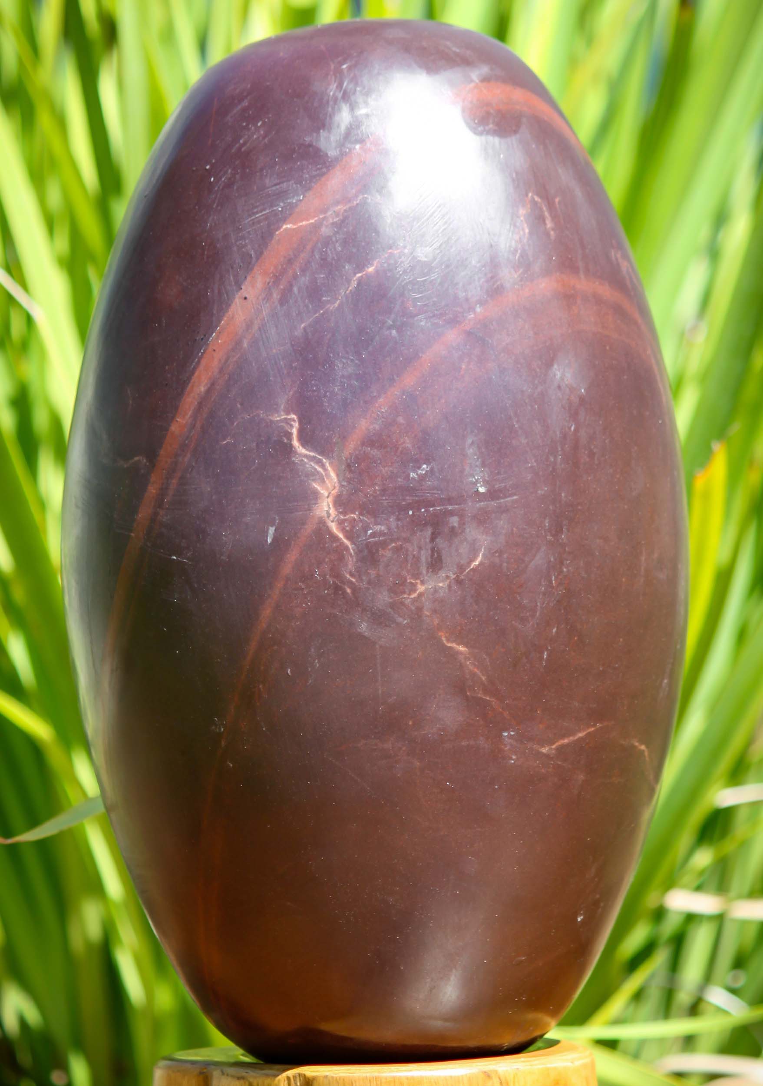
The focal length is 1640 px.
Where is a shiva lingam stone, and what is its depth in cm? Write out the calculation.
Location: (374, 545)
Opposite edges: (359, 21), (390, 1054)
Size in the image = √((390 − 359)² + (1054 − 21)²) = 1033 px
Physical size ≈ 25.0 cm
Distance from the camera = focal length × physical size ÷ size in the image = 1640 × 25.0 ÷ 1033 = 39.7 cm
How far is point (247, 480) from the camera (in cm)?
39.0
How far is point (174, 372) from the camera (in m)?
0.402
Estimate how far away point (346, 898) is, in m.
0.390
